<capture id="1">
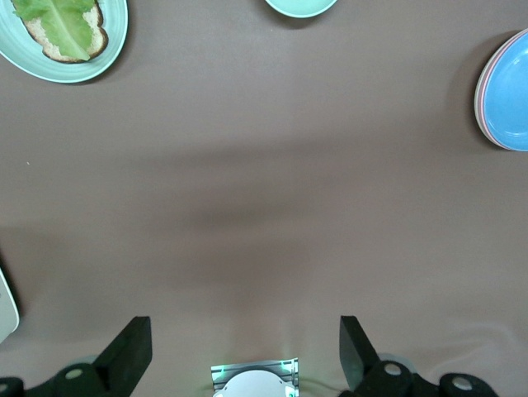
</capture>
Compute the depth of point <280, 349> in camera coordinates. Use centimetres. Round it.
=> 70 centimetres
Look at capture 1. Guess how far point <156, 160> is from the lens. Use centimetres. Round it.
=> 53 centimetres
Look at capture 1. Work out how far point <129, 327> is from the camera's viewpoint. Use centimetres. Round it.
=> 14 centimetres
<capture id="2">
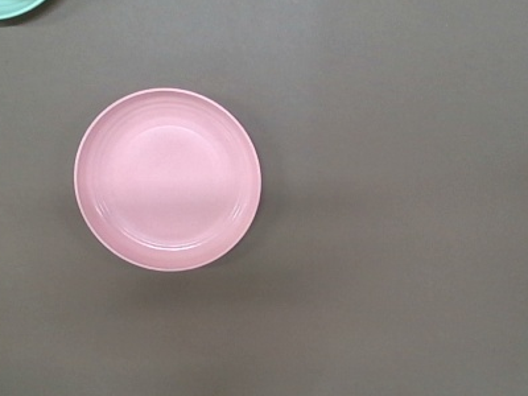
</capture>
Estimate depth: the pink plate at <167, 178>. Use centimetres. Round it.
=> 56 centimetres
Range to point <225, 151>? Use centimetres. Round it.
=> 56 centimetres
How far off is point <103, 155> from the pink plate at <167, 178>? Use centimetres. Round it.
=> 7 centimetres
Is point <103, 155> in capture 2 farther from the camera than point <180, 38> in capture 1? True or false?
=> true
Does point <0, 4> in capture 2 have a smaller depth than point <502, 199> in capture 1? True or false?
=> true
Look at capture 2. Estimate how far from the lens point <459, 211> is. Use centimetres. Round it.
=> 60 centimetres
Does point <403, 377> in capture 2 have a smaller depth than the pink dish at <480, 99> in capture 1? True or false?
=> false
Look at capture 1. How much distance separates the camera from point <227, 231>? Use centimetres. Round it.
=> 59 centimetres
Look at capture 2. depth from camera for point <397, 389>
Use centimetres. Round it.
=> 65 centimetres
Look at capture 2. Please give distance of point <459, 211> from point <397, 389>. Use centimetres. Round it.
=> 24 centimetres
